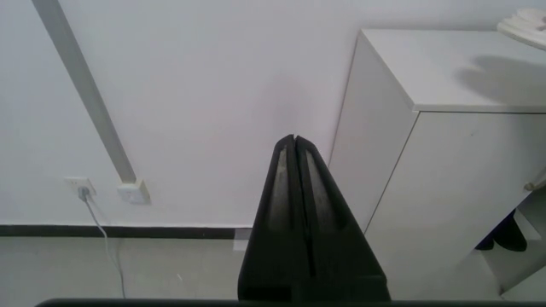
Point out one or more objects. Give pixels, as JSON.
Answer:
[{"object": "white slipper", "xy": [525, 20]}]

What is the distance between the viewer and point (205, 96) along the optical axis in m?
0.667

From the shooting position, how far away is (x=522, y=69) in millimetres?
422

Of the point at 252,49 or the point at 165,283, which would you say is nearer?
the point at 252,49

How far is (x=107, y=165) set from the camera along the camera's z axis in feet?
2.681

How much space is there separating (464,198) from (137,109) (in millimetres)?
719

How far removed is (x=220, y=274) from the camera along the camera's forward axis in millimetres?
1000

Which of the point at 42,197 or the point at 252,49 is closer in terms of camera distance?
the point at 252,49

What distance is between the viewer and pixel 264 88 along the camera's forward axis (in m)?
0.655

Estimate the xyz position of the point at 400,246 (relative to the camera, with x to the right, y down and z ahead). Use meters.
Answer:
(0.271, 0.188, 0.582)

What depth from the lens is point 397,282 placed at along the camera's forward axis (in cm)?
73.2

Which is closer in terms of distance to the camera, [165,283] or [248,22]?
[248,22]

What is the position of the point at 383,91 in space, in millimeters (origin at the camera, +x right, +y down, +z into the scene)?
(180, -104, 447)

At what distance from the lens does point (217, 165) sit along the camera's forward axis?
32.54 inches

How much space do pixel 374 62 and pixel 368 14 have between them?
0.467 ft

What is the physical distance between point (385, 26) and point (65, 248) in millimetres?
1271

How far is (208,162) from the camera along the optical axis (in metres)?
0.815

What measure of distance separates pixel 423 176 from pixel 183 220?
834 millimetres
